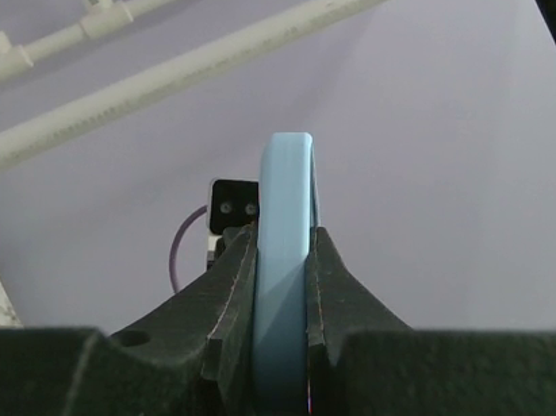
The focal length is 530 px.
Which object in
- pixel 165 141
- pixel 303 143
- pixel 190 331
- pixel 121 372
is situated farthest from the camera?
pixel 165 141

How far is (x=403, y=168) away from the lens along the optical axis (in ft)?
2.726

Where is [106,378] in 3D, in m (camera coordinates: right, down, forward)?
(-0.013, 0.013, 0.043)

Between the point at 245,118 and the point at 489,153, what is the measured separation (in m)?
0.395

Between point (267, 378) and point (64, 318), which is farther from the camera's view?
point (64, 318)

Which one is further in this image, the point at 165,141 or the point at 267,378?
the point at 165,141

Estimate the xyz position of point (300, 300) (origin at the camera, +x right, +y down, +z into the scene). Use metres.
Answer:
(0.005, 0.020, 0.116)

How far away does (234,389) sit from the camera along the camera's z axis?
3.48 inches

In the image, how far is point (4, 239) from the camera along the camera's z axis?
80.3cm

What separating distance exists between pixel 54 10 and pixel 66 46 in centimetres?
9.9

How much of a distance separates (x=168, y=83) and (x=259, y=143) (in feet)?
1.412

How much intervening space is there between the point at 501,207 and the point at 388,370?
88.7 centimetres

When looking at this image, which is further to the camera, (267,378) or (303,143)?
(303,143)

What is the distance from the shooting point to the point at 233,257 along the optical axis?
0.385ft

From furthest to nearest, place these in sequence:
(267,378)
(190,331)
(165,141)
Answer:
1. (165,141)
2. (267,378)
3. (190,331)

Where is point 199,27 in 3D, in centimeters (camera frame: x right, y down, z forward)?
(-11.9, -27.5, 79.7)

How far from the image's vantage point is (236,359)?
0.090 meters

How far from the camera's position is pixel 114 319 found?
2.695 feet

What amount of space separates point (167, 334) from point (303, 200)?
62 millimetres

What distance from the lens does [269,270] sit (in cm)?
12.1

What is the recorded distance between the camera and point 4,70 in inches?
28.31

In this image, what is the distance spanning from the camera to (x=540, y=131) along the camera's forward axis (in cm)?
83.9

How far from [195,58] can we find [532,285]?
71.1 cm
